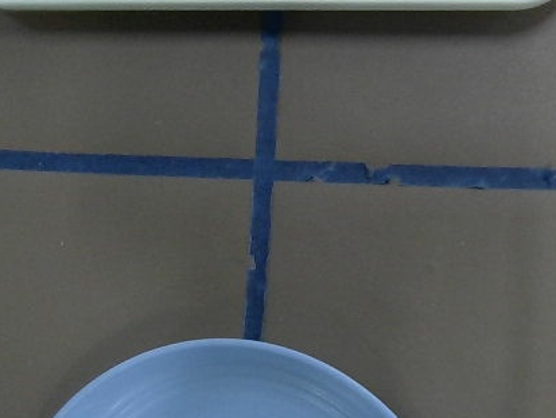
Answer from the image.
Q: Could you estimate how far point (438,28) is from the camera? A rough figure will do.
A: Point (438,28) sits about 11 inches away.
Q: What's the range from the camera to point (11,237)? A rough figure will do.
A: Point (11,237) sits about 12 inches away.
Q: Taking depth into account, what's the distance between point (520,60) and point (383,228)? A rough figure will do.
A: ~4 inches
